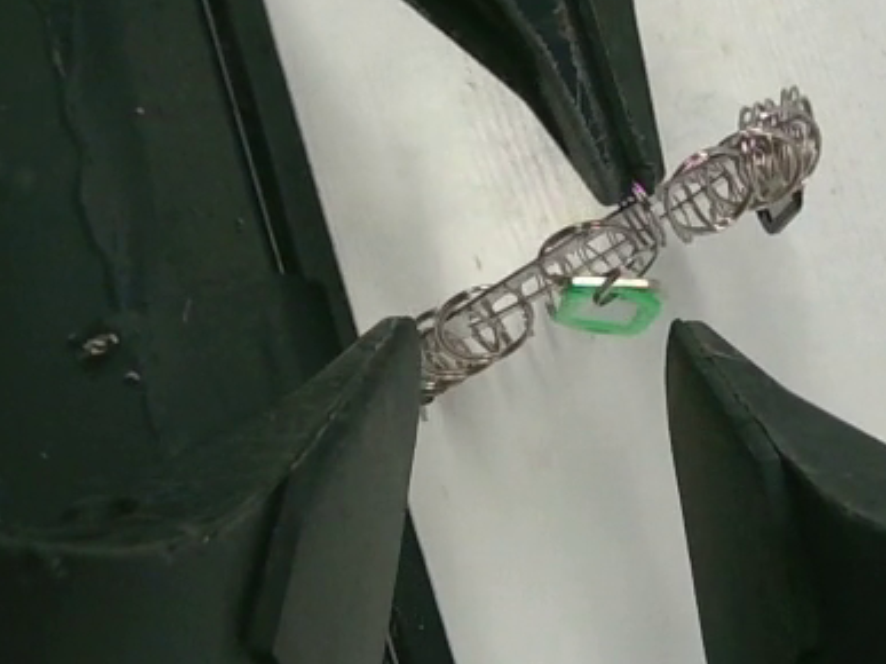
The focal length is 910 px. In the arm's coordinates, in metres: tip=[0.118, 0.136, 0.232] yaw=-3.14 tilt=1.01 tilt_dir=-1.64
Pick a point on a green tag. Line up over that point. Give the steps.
Green tag: pixel (580, 307)
Where the gripper would land: (481, 345)
Error right in the picture: about 0.014 m
Error up in the picture: about 0.008 m
Picture right, in the arm's axes = (cos(yaw), sin(yaw)) = (cos(-3.14), sin(-3.14)) = (-1.000, -0.002)
Picture up, in the arm's axes = (-sin(yaw), cos(yaw)) = (0.002, -1.000)
Move = error right * picture right + error up * picture up = 0.014 * (-1.000, -0.002) + 0.008 * (0.002, -1.000) = (-0.014, -0.008) m
New position = tip + move = (0.118, 0.136) + (-0.014, -0.008) = (0.104, 0.128) m
Distance to move = sqrt((-0.014)^2 + (-0.008)^2) = 0.016 m
Lined up before moving (within 0.02 m)? 0.016 < 0.02, so yes
